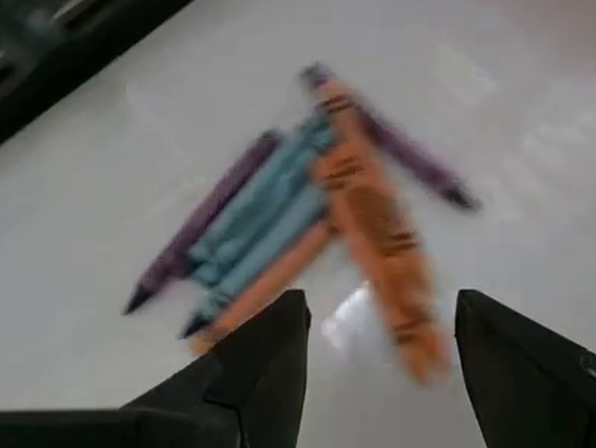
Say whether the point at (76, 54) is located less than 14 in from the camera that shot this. Yes
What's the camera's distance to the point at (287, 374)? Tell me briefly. 3.3 in.
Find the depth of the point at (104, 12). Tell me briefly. The depth is 9.0 in.
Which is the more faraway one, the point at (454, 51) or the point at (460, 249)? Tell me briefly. It's the point at (454, 51).
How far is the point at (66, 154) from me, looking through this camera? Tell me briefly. It's 8.7 in away.
